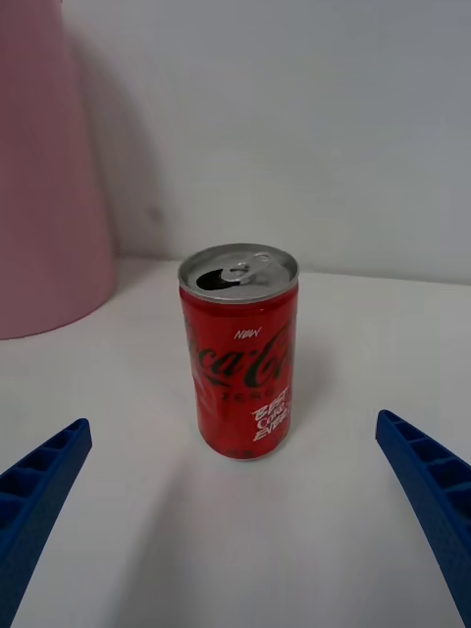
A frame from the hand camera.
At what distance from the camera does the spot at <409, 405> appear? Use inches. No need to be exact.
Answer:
9 in
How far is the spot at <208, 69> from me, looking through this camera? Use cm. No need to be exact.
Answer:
30 cm
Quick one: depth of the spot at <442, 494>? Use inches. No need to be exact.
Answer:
4 in
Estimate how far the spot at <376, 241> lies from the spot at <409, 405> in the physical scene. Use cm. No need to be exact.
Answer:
17 cm
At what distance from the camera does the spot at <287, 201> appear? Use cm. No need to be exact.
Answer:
35 cm
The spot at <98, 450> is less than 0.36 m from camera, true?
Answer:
Yes
